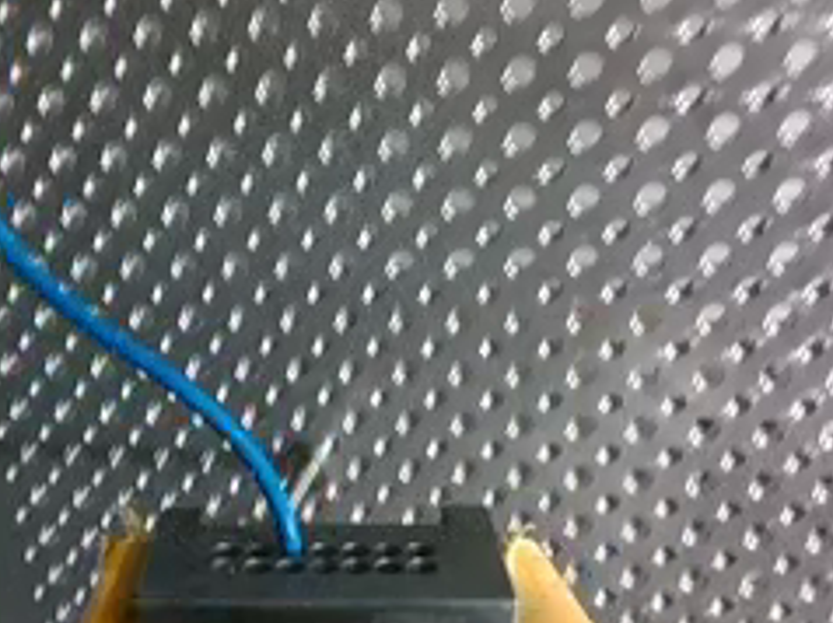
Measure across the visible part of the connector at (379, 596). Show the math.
Actual span ≈ 4.0 cm
Edges: (134, 596), (512, 596)
Span in the image = 512 - 134 = 378 px
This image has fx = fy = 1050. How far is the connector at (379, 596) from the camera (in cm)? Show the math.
Depth = focal length · actual span / span in the image = 1050 · 4.0 / 378 = 11.1 cm
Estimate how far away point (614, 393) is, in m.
0.36
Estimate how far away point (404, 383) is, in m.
0.38
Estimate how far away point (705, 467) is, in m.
0.36
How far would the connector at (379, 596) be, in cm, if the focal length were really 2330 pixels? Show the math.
Depth = focal length · actual span / span in the image = 2330 · 4.0 / 378 = 24.7 cm
